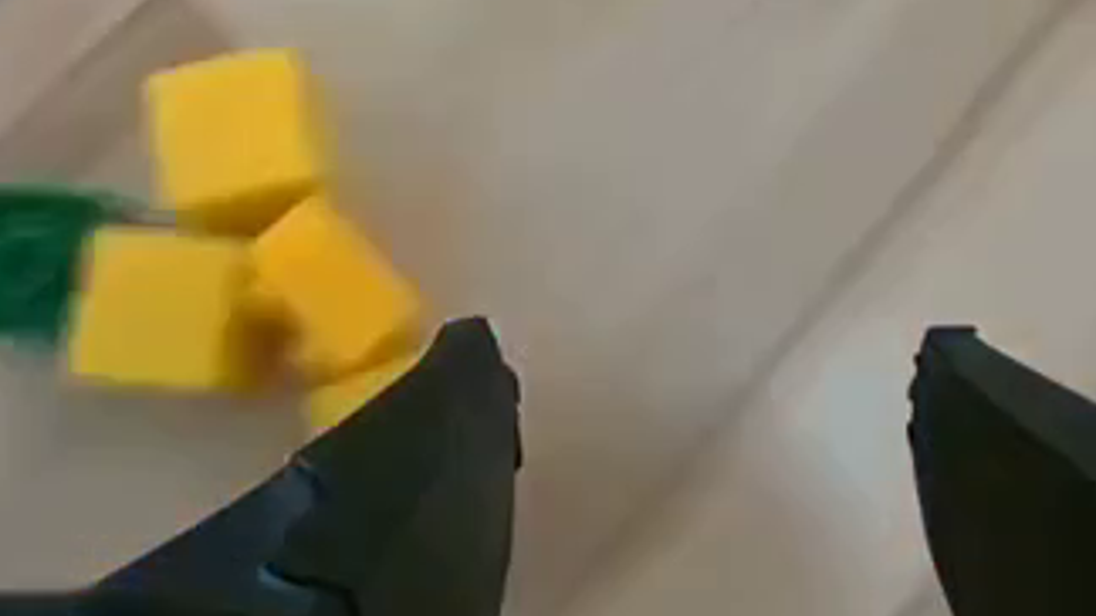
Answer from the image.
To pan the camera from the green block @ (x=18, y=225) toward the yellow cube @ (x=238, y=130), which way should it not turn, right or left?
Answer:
left
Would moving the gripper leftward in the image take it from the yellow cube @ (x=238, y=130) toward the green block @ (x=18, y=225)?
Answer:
yes
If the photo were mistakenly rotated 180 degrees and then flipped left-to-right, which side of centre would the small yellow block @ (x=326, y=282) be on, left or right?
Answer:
left
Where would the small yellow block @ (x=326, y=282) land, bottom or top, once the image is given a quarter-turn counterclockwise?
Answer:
bottom
